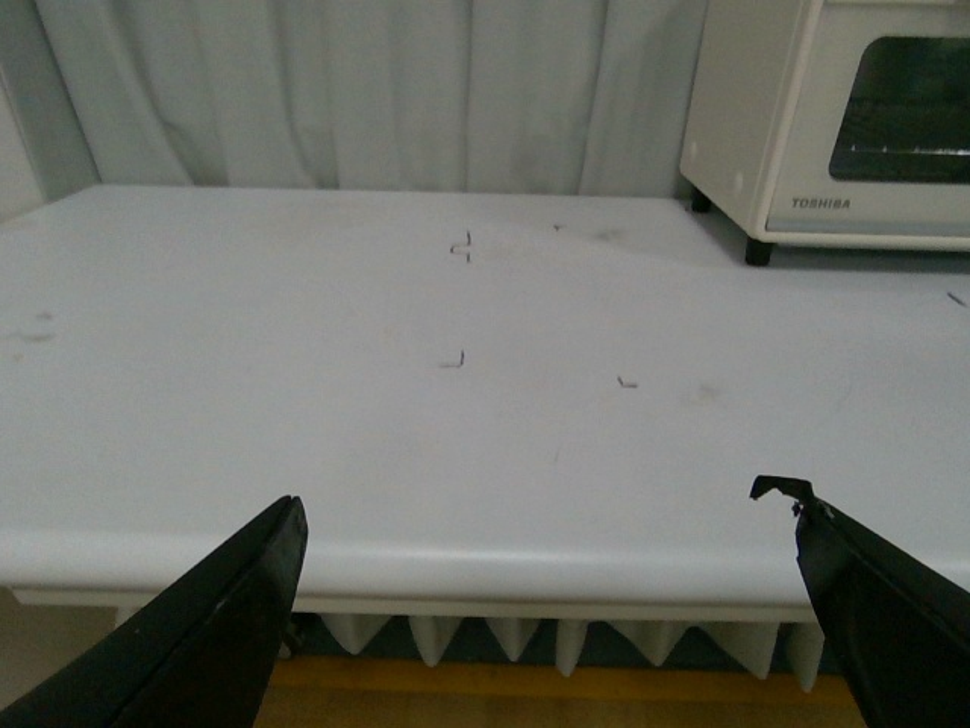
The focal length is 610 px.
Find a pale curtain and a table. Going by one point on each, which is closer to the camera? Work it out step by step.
Pale curtain: pixel (379, 91), depth ≈ 61.5 cm
Table: pixel (303, 379), depth ≈ 37.1 cm
Comparison: 37.1 < 61.5
Answer: table
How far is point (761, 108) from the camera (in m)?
0.452
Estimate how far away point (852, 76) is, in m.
0.412
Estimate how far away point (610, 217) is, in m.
0.643
